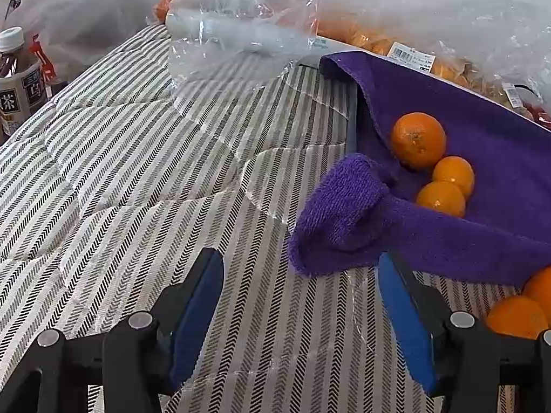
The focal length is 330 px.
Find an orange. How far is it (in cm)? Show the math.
Location: (419, 140)
Edge pixels: (398, 119), (438, 160)
Size in pixels = √((438 - 398)² + (160 - 119)²) = 57 px
Actual size ≈ 4.1 cm
Depth = focal length × actual size / size in pixels = 330 × 4.1 / 57 = 23.7 cm
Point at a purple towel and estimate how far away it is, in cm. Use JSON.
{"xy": [347, 201], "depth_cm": 15.3}
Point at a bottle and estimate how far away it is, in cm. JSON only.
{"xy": [26, 79], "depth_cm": 23.9}
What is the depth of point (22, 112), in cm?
25.0
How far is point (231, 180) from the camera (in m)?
0.199
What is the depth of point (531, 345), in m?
0.064
